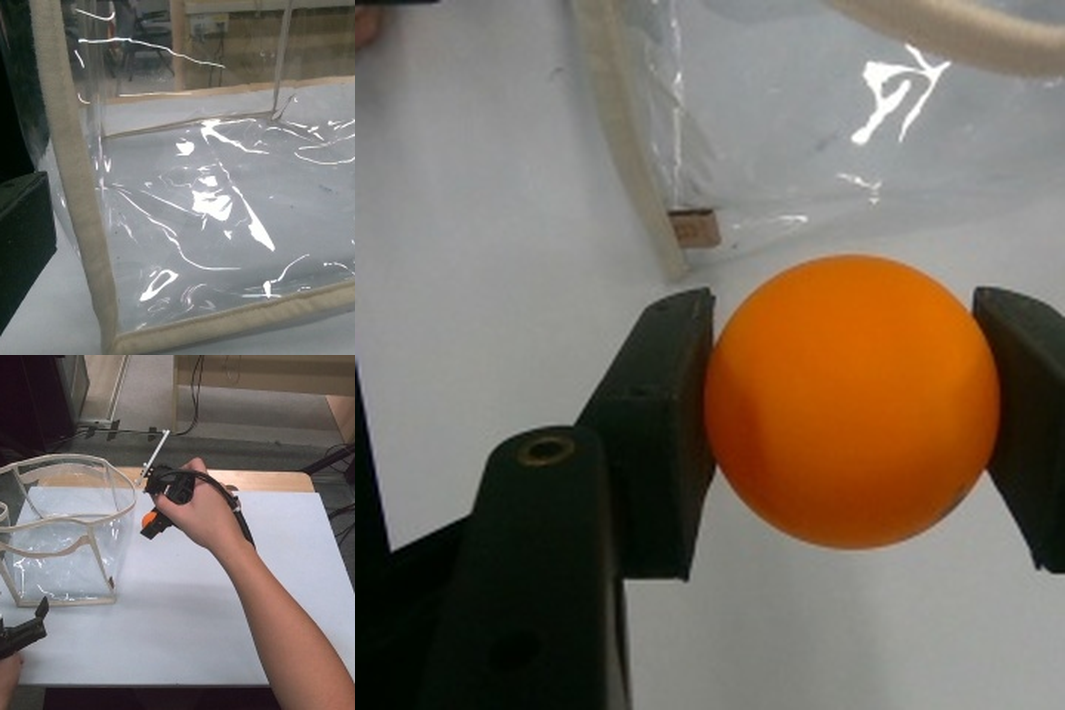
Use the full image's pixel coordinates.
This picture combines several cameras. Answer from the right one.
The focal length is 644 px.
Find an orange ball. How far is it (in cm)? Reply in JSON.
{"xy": [850, 401], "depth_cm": 8.7}
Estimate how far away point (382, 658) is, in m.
0.06
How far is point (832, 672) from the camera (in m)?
0.27
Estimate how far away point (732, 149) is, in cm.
29.8
